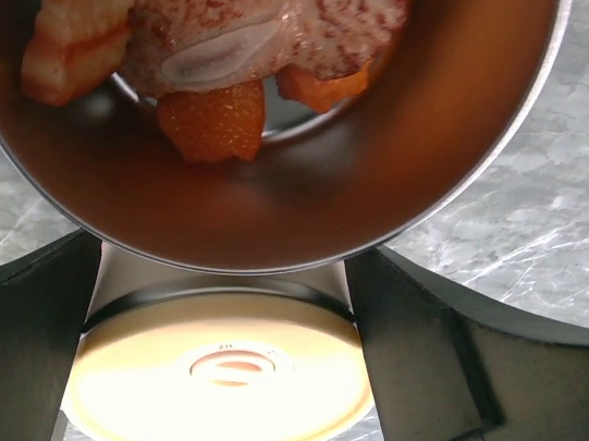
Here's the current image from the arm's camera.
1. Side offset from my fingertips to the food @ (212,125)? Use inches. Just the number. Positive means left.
0.1
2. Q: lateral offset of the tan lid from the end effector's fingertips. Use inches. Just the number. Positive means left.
0.1
